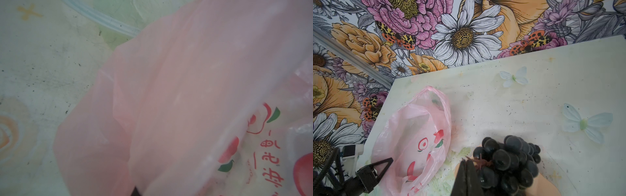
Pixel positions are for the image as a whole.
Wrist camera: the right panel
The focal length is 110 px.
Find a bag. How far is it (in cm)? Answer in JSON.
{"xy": [414, 136], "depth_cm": 49.2}
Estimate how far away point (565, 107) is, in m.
0.336
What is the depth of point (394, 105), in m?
0.638
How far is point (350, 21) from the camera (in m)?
0.451
